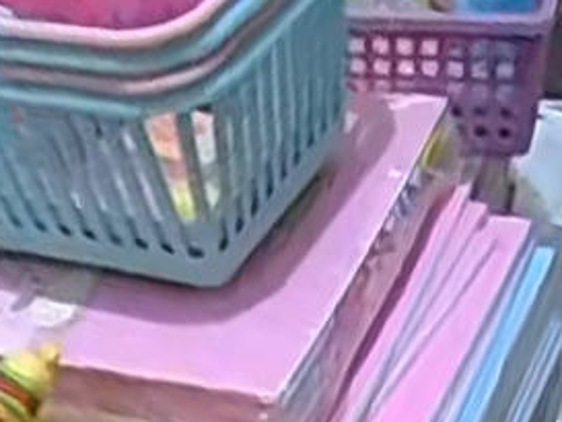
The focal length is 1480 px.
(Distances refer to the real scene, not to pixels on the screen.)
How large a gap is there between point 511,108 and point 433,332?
0.141 metres

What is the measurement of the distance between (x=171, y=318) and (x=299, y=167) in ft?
0.215

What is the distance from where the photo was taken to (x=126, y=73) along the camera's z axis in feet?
1.265

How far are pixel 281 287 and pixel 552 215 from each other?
2.101 feet

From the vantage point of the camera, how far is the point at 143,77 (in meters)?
0.384

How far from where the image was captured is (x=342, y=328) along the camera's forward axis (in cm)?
45.0

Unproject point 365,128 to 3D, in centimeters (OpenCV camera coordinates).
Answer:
(2.9, -2.8, 50.7)

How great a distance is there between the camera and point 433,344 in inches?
19.55

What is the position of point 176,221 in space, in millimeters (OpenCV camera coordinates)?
(-31, 3, 431)

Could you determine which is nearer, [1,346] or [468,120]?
[1,346]

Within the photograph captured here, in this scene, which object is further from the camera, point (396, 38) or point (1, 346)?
point (396, 38)

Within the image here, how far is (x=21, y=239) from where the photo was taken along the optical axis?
0.469 metres

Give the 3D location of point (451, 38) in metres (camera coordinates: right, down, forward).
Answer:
(0.067, -0.068, 0.582)

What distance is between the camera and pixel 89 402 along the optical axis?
1.441 feet

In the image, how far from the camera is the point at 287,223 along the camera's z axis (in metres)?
0.466

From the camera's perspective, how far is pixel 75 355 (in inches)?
17.08

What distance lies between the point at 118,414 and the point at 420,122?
148 mm

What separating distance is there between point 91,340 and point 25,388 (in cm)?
3.5

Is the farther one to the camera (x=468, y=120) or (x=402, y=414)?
(x=468, y=120)

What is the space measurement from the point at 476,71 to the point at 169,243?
200 millimetres

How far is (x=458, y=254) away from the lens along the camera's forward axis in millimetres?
516
